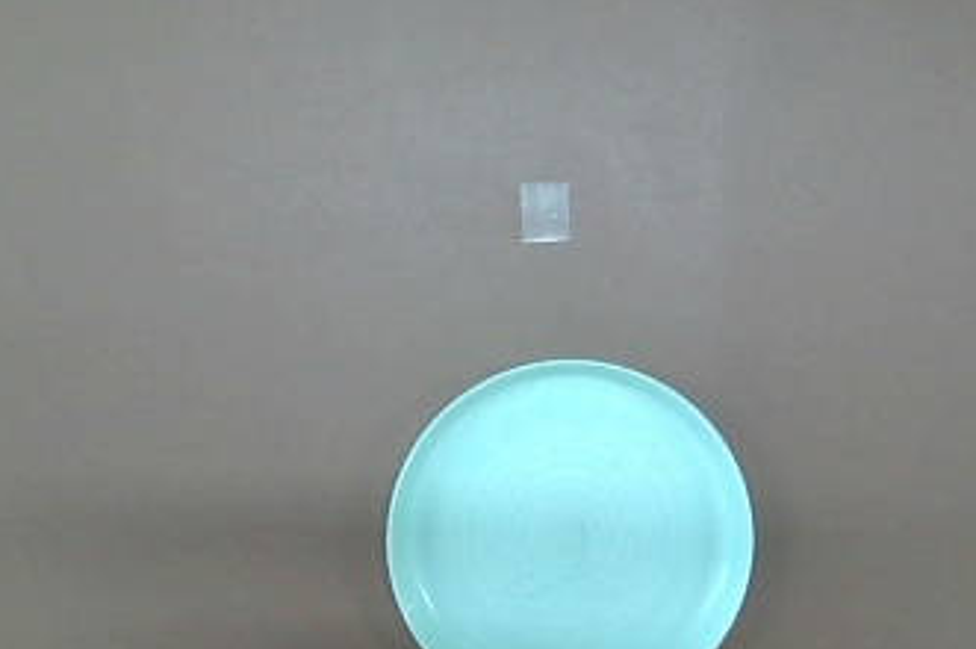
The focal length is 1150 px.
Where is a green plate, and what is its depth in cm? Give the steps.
Pixel: (567, 517)
Edge pixels: (387, 539), (753, 539)
Apparent span = 753 − 387 = 366 px
True span ≈ 18.5 cm
Distance from the camera = focal length × true span ÷ apparent span = 1150 × 18.5 ÷ 366 = 58.1 cm
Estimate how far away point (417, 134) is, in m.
0.576
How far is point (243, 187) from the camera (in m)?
0.578
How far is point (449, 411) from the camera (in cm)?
57.6
